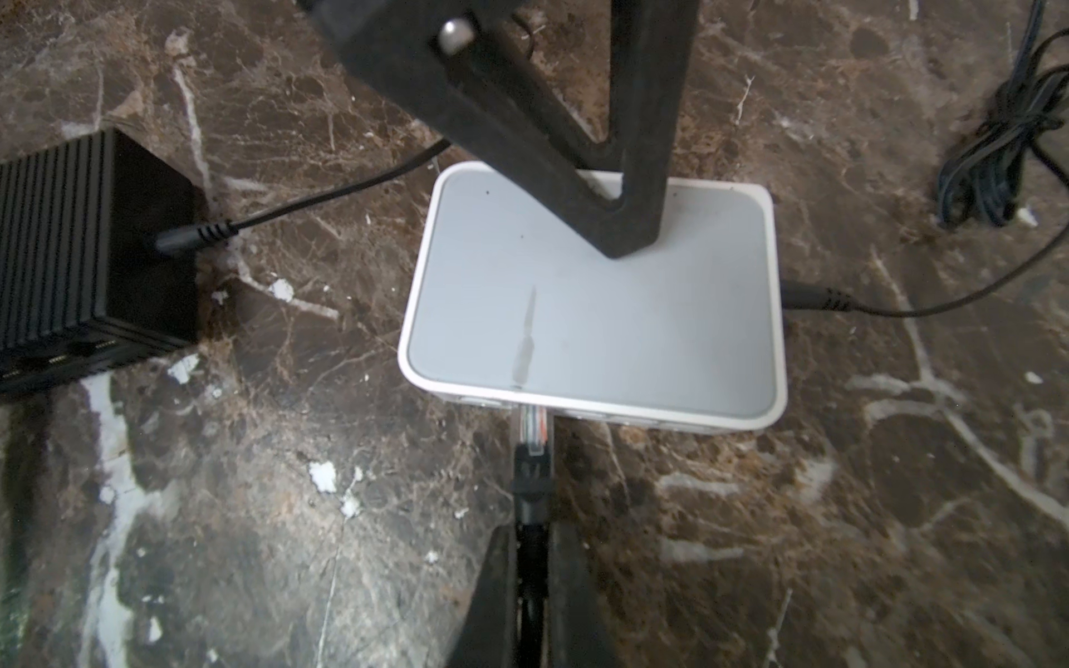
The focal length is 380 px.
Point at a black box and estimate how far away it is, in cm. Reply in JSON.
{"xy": [98, 304], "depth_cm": 10.4}
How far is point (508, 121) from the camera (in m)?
0.079
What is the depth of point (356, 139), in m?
0.152
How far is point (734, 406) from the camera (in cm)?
9.5
